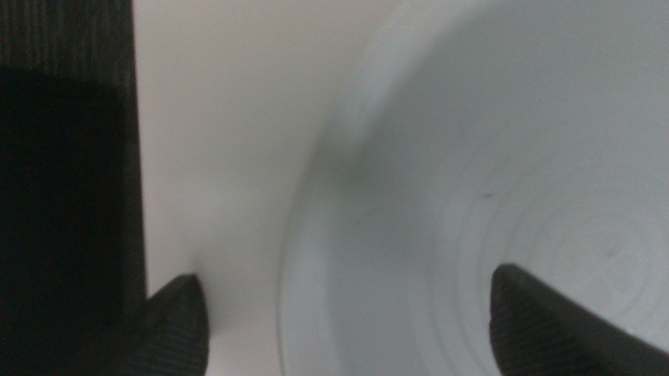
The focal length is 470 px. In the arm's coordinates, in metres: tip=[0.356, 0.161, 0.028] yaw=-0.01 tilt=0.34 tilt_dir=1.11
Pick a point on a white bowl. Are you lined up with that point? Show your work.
White bowl: at (491, 165)
Spot straight below the gripper: (344, 288)
Error right in the image ≈ 0.045 m
Error up in the image ≈ 0.032 m
Image right, in the arm's axes = (cos(yaw), sin(yaw)) = (cos(-0.01), sin(-0.01)) = (1.000, -0.010)
Image up, in the arm's axes = (-sin(yaw), cos(yaw)) = (0.010, 1.000)
Move = error right × image right + error up × image up = 0.045 × (1.000, -0.010) + 0.032 × (0.010, 1.000) = (0.045, 0.032) m
Target = tip + move = (0.356, 0.161) + (0.045, 0.032) = (0.401, 0.193) m
Length of the move = √(0.045² + 0.032²) = 0.055 m
Lined up (within 0.02 m)? 0.055 ≥ 0.02, so no
